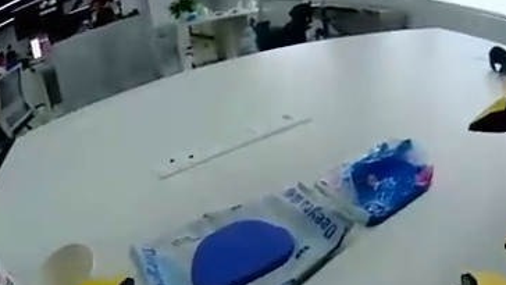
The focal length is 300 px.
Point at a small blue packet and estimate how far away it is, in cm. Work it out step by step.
Pixel: (378, 182)
Opposite edges: (360, 157), (397, 211)
Apparent span = √((397 - 360)² + (211 - 157)²) = 65 px
Real span ≈ 7.9 cm
Distance from the camera = focal length · real span / apparent span = 300 · 7.9 / 65 = 36.5 cm
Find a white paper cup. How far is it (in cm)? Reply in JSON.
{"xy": [67, 266], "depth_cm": 19.6}
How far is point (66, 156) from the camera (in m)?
0.512
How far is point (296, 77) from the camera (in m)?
0.774
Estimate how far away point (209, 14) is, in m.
3.051
